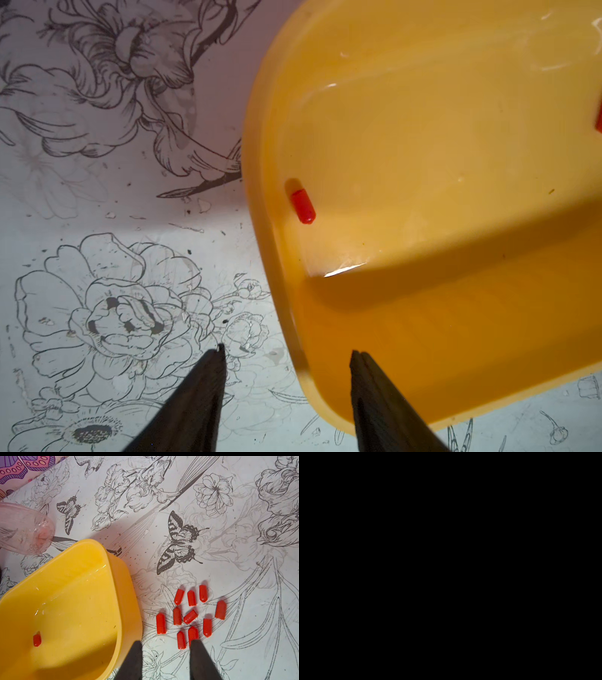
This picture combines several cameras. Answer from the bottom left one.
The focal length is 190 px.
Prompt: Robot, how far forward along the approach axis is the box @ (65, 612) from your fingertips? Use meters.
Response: I'd say 0.175 m.

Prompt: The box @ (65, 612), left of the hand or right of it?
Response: Left for the box @ (65, 612).

